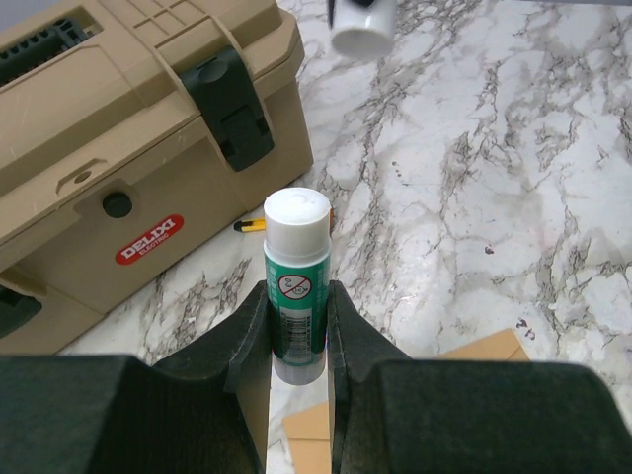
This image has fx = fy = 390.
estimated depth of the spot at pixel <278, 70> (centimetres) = 33.2
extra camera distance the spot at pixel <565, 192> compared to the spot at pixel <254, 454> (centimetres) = 31.0
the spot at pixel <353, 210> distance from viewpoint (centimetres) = 45.2
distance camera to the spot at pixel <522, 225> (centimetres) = 40.1
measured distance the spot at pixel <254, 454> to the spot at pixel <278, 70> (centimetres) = 30.8
